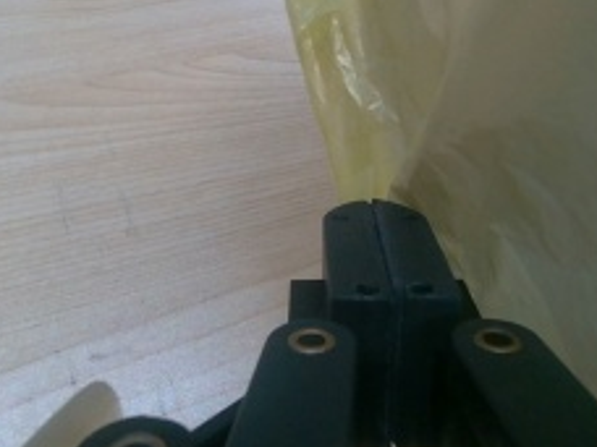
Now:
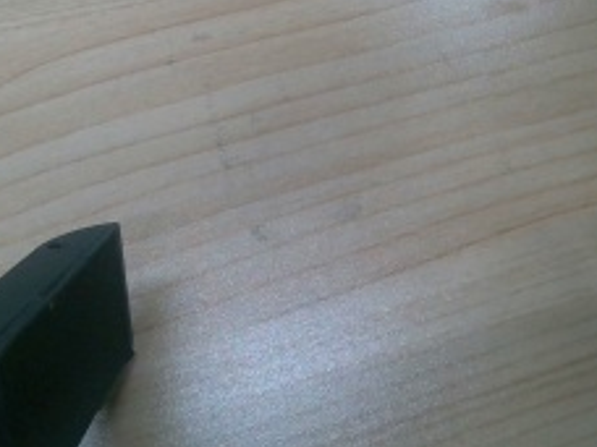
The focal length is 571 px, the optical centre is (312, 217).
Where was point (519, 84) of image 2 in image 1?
hidden
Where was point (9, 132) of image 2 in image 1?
out of view
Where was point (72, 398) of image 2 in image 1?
on the gripper
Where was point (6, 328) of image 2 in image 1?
on the gripper
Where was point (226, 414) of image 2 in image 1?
out of view
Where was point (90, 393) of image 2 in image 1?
on the gripper
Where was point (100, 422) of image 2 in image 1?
out of view
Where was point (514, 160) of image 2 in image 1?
out of view
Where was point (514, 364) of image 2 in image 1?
out of view
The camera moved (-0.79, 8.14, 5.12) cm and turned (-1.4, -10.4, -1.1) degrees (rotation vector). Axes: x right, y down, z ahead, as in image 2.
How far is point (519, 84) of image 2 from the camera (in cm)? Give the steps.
Match in image 1: hidden, so can't triangulate
Depth by eye ≈ 13.2 cm
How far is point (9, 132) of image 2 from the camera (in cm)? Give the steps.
Match in image 1: out of view, so can't triangulate
Depth by eye ≈ 12.7 cm
